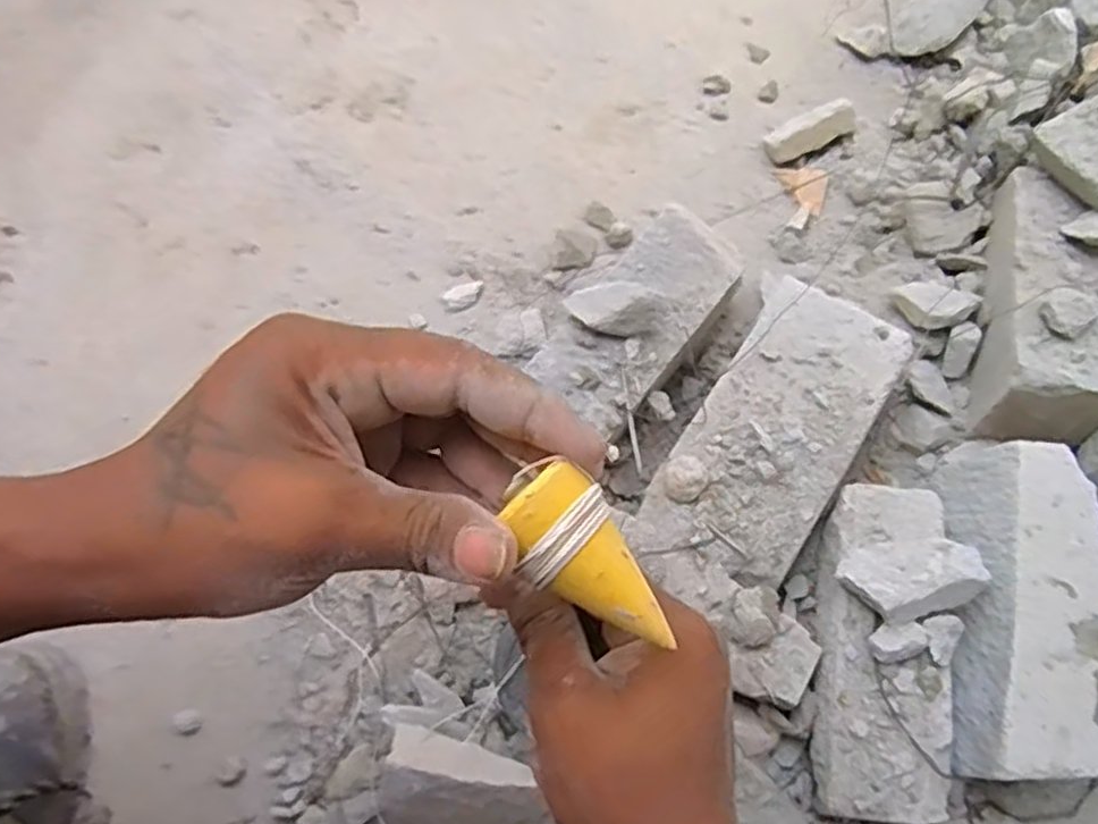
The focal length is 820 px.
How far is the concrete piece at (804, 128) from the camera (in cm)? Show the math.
Endpoints: (764, 153), (855, 112)
Actual size ≈ 8.5 cm
Apparent size = sqrt((855 - 764)^2 + (153 - 112)^2) = 100 px
Distance from the camera = focal length * actual size / apparent size = 820 * 8.5 / 100 = 69.7 cm
